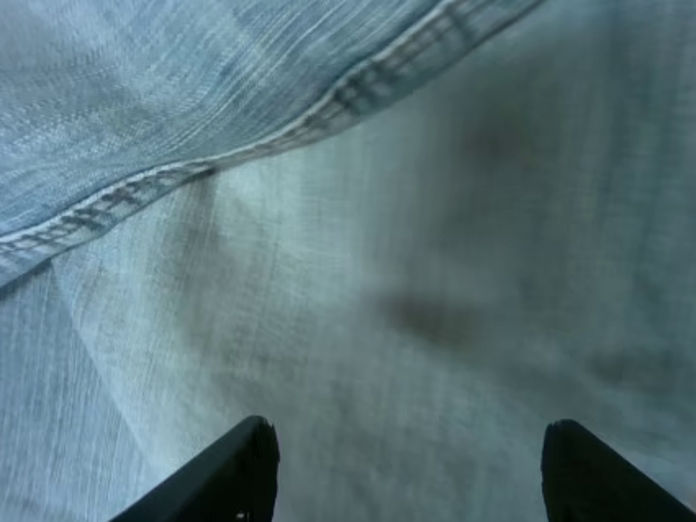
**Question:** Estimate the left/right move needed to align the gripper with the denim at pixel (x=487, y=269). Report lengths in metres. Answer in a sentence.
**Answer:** The lateral move that lines the hand up with the denim at pixel (x=487, y=269) is 0.018 metres right.

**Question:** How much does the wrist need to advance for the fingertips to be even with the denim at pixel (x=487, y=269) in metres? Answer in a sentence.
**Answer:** The forward offset of the denim at pixel (x=487, y=269) from the gripper's fingertips along the gripper's axis is 0.039 metres.

